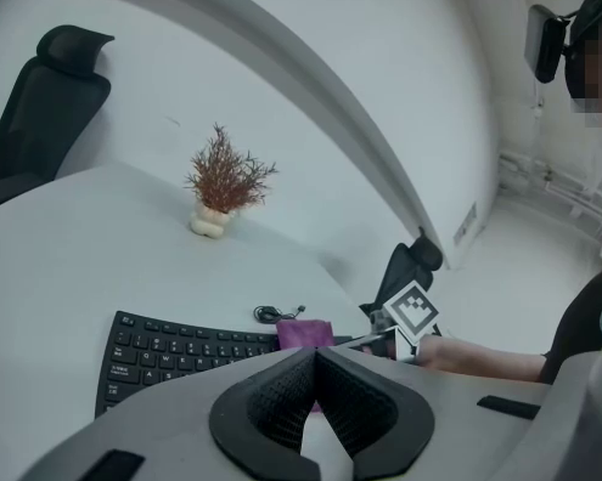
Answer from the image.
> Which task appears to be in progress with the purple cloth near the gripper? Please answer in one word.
Wiping
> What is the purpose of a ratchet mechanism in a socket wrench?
It allows the handle to swing back without turning the fastener, so that the tool need not be repositioned after each stroke.
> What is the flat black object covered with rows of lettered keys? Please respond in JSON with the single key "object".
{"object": "keyboard"}
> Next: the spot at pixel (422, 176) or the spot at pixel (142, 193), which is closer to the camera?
The spot at pixel (142, 193).
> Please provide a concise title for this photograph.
Gripper Above a White Desk
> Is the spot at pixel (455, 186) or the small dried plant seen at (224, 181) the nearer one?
The small dried plant seen at (224, 181).
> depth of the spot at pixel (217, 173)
About 41.2 centimeters.
